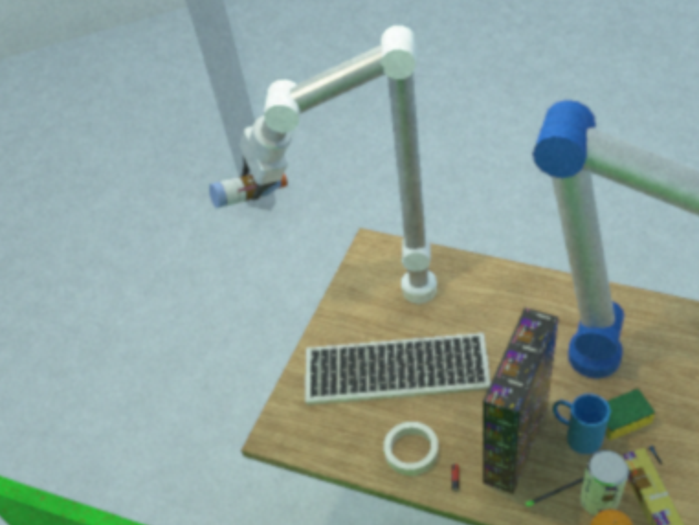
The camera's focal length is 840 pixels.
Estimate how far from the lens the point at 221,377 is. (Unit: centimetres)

258 centimetres

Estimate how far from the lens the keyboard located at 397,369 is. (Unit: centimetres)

163 centimetres

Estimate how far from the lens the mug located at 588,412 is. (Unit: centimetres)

148 centimetres

